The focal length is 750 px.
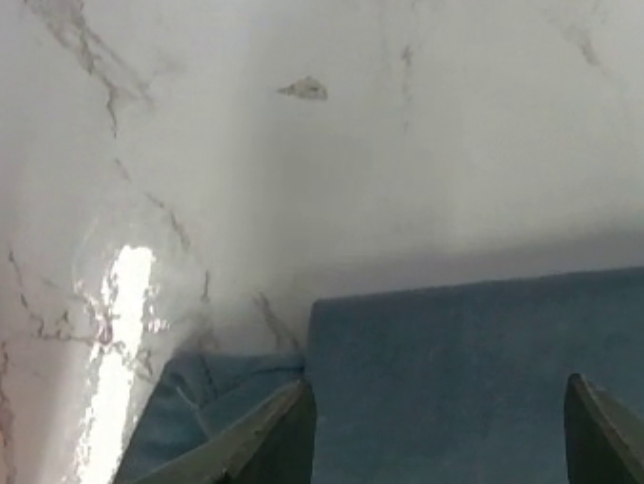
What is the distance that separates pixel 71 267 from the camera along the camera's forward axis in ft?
0.639

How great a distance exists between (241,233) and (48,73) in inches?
2.24

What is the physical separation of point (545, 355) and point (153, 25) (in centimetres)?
12.8

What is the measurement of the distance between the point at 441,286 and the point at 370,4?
7.3 cm

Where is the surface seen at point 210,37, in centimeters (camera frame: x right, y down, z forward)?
(-2.6, -4.9, 19.1)

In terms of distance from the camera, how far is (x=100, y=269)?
0.640 ft

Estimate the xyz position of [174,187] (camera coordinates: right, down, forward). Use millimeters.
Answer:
(-36, -13, 194)

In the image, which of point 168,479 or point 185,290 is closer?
point 168,479

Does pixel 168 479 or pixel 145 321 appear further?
pixel 145 321

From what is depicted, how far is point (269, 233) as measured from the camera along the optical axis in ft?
0.645

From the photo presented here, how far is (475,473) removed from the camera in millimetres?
201

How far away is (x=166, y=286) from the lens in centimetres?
19.7

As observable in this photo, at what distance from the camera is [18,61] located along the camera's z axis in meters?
0.189

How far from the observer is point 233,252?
19.6 cm

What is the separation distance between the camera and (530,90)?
19.6 cm

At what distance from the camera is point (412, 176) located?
19.7 centimetres

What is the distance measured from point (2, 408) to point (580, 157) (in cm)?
16.3

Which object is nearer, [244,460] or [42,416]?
[244,460]

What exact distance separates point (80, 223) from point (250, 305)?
4.5 centimetres

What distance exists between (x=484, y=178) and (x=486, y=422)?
0.067 metres

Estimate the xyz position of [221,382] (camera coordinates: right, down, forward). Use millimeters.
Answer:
(-25, 36, 193)
